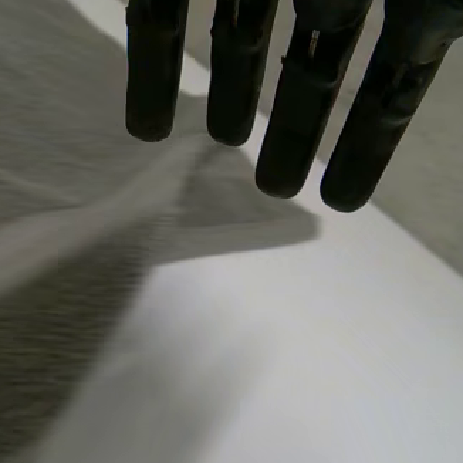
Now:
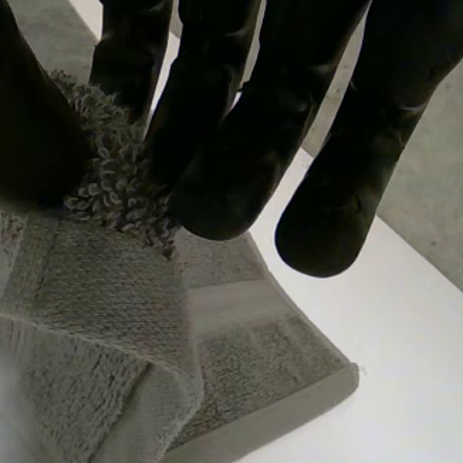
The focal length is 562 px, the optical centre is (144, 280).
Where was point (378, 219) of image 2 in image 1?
[393, 222]
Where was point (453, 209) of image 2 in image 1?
out of view
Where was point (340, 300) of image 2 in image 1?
[377, 304]
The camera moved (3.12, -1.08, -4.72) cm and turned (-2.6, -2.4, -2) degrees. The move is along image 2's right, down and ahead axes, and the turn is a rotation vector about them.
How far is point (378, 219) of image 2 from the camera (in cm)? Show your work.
Match in image 1: (393, 222)
Lens distortion: small
Without the rotation = (393, 222) rotated by (2.6, 2.4, 2) degrees = (426, 204)
Parallax in x = 426 - 378 = 48 px
Pixels from centre = 426 - 144 = 282 px
Depth = (focal length × move right - pixels from centre × move ahead) / parallax = (562 × 3.12 - 282 × (-4.72)) / 48 = (1753.44 - (-1331.04)) / 48 = 3084.48 / 48 = 64.3 cm
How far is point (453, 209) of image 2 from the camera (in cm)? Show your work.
Match in image 1: out of view, so can't triangulate
Estimated depth ≈ 60.6 cm
